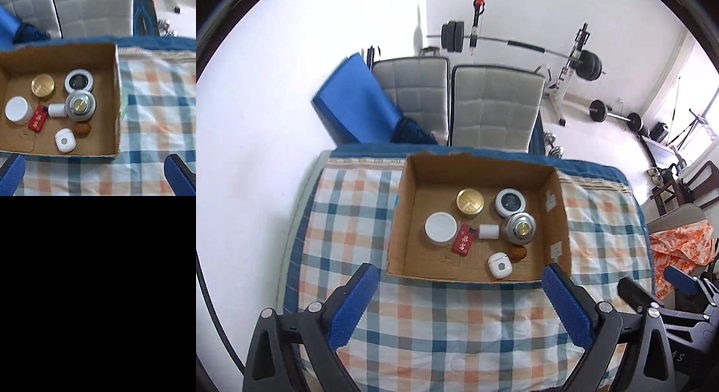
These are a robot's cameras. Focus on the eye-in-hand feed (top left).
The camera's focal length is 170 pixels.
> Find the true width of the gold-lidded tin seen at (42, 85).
2.6 inches
